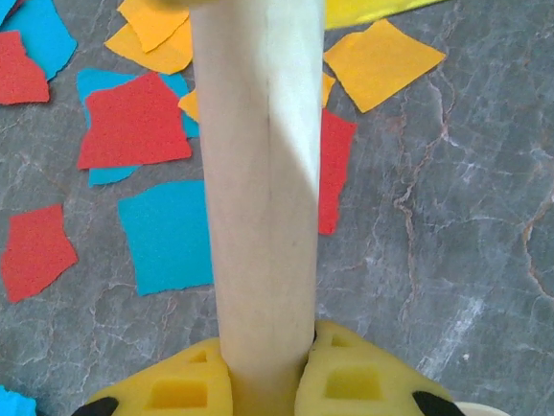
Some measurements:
What's the camera's distance to the surface at [78, 167]?
Options: 96.7 centimeters | 20.1 centimeters | 9.2 centimeters | 44.1 centimeters
20.1 centimeters
How far is the surface at [39, 126] from me, looking through this camera?
Options: 12.3 centimeters | 20.7 centimeters | 59.2 centimeters | 35.0 centimeters
20.7 centimeters
How far from the surface at [345, 80] is the surface at [148, 355]?
Options: 18.1 centimeters | 28.4 centimeters
18.1 centimeters
Say the depth of the surface at [106, 314].
Options: 4.1 centimeters | 8.8 centimeters | 18.5 centimeters | 39.2 centimeters
18.5 centimeters
